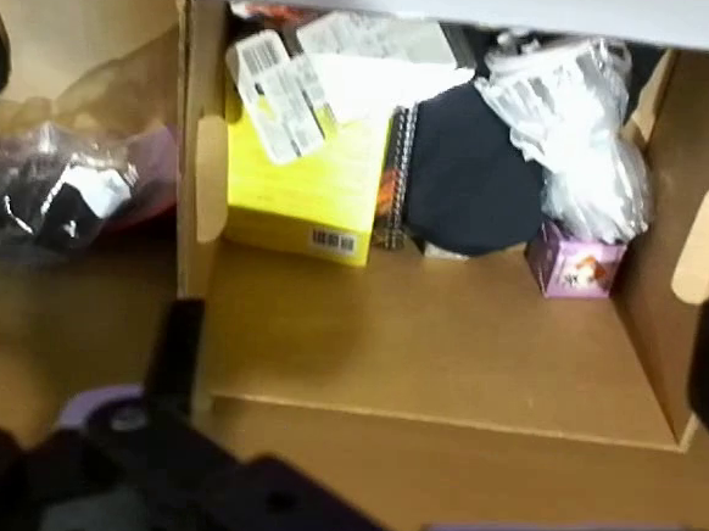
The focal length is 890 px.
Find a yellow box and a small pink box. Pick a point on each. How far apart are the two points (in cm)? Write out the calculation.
Yellow box: pixel (305, 184), depth ≈ 79.2 cm
Small pink box: pixel (579, 270), depth ≈ 80.3 cm
Difference across the image ≈ 25.8 cm
Depth difference = 80.3 - 79.2 = 1.1 cm
Total distance = √(difference across the image² + depth difference²) = √(25.8² + 1.1²) = 25.8 cm
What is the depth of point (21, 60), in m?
0.80
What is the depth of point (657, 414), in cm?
69.7
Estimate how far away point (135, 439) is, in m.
0.11
